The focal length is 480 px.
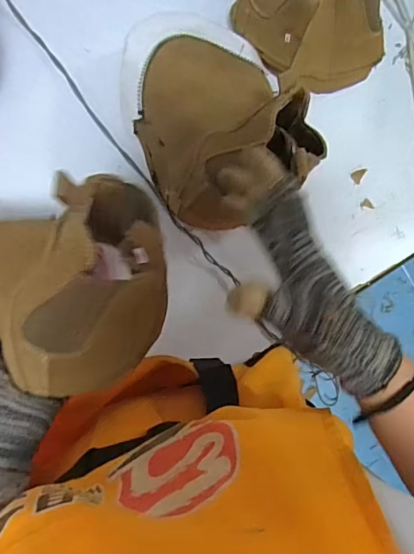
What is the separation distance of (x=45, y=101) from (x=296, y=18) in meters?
0.307

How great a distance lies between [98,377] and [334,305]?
19.1cm

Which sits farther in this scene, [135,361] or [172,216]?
[172,216]

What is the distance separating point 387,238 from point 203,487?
0.469 metres

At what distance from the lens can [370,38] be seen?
0.543 m

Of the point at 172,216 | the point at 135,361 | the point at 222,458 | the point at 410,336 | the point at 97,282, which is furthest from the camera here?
the point at 410,336

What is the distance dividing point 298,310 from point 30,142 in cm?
45.1

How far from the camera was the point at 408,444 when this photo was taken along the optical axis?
13.02 inches

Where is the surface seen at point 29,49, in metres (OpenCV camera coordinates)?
(-0.207, -0.265, 0.619)

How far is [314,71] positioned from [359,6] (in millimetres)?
87

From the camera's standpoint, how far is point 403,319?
139.5 centimetres

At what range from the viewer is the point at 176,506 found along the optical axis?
249 mm

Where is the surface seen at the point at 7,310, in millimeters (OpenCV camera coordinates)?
(-145, 26, 362)

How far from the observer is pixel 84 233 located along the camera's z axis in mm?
310

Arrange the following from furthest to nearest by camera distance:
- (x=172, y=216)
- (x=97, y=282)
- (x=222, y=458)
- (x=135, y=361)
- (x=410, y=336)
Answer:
1. (x=410, y=336)
2. (x=172, y=216)
3. (x=135, y=361)
4. (x=97, y=282)
5. (x=222, y=458)

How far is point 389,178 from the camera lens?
627mm

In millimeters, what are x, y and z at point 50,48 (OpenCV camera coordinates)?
(-183, -268, 621)

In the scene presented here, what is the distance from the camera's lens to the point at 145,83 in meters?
0.537

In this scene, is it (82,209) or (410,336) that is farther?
(410,336)

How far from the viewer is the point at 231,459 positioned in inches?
10.26

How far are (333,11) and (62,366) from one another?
0.435m

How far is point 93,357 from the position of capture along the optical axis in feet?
1.160

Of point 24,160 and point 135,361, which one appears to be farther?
point 24,160
